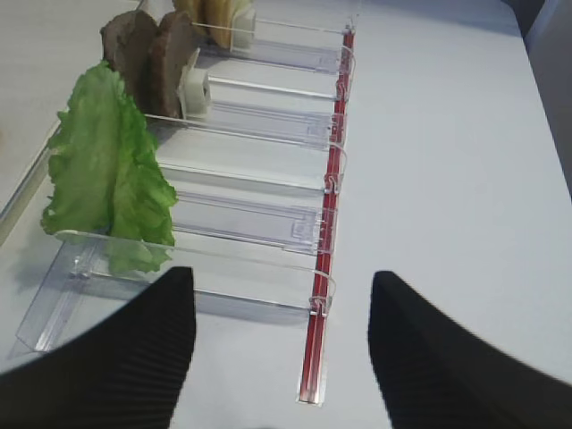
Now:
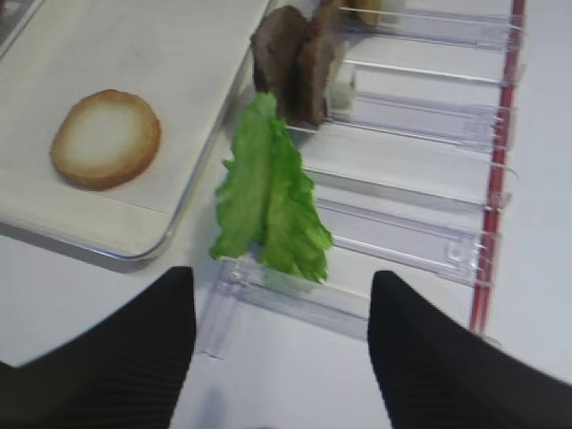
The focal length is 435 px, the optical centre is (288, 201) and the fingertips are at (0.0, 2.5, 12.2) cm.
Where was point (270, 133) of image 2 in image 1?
[115, 103]
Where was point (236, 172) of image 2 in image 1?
[74, 132]
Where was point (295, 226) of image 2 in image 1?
[139, 192]
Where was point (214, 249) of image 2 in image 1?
[46, 215]
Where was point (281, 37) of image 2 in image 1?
[132, 35]
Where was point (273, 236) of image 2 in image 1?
[119, 215]
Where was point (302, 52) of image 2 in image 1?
[152, 45]
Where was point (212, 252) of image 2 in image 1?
[44, 220]
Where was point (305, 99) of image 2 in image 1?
[155, 90]
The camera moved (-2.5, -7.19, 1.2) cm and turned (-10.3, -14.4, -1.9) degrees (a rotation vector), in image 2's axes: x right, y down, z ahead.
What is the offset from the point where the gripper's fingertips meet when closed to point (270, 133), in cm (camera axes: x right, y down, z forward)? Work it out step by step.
In image 1: (115, 103)
Lens distortion: small
Corrected for the turn = (115, 103) rotated by (10.3, 14.4, 1.9) degrees = (231, 22)
Parallax in y = 22 - 133 = -111 px
Pixels from centre = 22 - 201 = -179 px
Depth = (focal length * move down - pixels from centre * move ahead) / parallax = (435 * (-7.19) - (-179) * 1.2) / (-111) = (-3127.65 - (-214.8)) / (-111) = -2912.85 / (-111) = 26.2 cm
Right of the camera = (x - centre x) * depth / focal length = (270 - 288) * 26.2 / 435 = -1.1 cm
Down from the camera = (y - centre y) * depth / focal length = (133 - 201) * 26.2 / 435 = -4.1 cm
From the fingertips = (right, down, depth) - fingertips = (-1.1, -4.1, 26.2) - (0.0, 2.5, 12.2) = (-1.1, -6.6, 14.0) cm
If I closed now, would that point be between the fingertips? no
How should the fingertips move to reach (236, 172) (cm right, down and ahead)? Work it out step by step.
In image 1: (74, 132)
Lens distortion: small
Corrected for the turn = (74, 132) rotated by (10.3, 14.4, 1.9) degrees = (195, 53)
Parallax in y = 53 - 172 = -119 px
Pixels from centre = 53 - 201 = -148 px
Depth = (focal length * move down - pixels from centre * move ahead) / parallax = (435 * (-7.19) - (-148) * 1.2) / (-119) = (-3127.65 - (-177.6)) / (-119) = -2950.05 / (-119) = 24.8 cm
Right of the camera = (x - centre x) * depth / focal length = (236 - 288) * 24.8 / 435 = -3.0 cm
Down from the camera = (y - centre y) * depth / focal length = (172 - 201) * 24.8 / 435 = -1.7 cm
From the fingertips = (right, down, depth) - fingertips = (-3.0, -1.7, 24.8) - (0.0, 2.5, 12.2) = (-3.0, -4.2, 12.6) cm
If I closed now, would that point be between the fingertips? no
